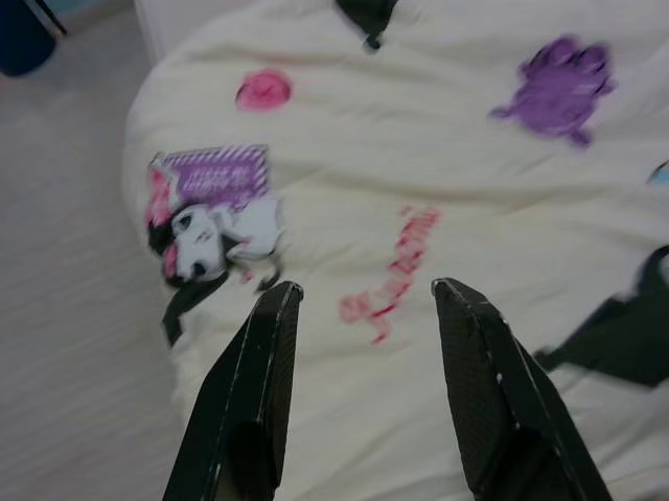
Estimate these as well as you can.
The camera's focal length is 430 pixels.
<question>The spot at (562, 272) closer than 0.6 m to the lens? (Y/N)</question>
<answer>Y.</answer>
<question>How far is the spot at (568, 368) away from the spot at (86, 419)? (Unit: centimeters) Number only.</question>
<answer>96.7</answer>
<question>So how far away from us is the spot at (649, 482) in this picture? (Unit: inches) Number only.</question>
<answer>10.7</answer>
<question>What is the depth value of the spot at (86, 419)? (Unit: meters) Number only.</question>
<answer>0.912</answer>
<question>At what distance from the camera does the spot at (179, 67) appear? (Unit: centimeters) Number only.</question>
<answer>51.4</answer>
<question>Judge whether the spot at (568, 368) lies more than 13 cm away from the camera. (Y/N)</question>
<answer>Y.</answer>
